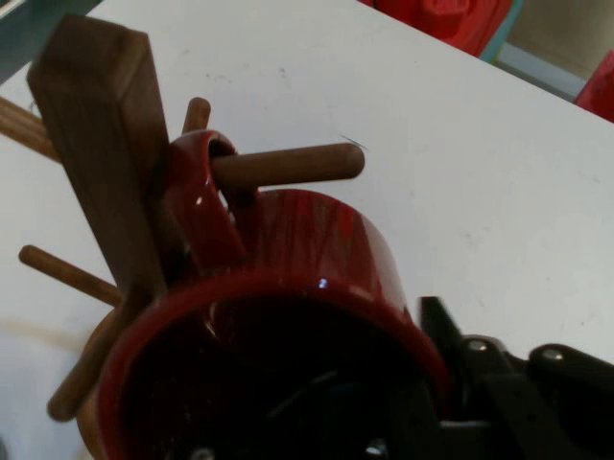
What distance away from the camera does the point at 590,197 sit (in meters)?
0.532

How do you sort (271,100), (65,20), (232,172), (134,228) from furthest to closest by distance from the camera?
(271,100)
(134,228)
(232,172)
(65,20)

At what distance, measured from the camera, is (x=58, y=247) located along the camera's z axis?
459 millimetres

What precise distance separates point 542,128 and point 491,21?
0.321 meters

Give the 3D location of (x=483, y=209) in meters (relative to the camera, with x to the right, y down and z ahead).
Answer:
(0.155, -0.018, 0.514)

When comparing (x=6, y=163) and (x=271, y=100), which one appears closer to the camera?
(x=6, y=163)

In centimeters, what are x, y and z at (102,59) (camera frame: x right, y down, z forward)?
(-4.5, -3.7, 12.7)

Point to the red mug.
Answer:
[318,241]

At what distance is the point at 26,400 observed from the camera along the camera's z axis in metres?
0.400

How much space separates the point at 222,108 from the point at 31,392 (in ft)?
0.947

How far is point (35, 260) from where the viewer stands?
260 millimetres

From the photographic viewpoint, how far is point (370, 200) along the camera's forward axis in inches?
20.01

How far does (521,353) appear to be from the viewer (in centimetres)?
45.0

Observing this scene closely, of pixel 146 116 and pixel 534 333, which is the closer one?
pixel 146 116

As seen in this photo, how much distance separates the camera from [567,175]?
54.3 cm

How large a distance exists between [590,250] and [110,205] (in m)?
0.449

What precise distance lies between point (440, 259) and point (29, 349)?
32.2 cm

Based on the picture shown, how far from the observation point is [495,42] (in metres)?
1.010
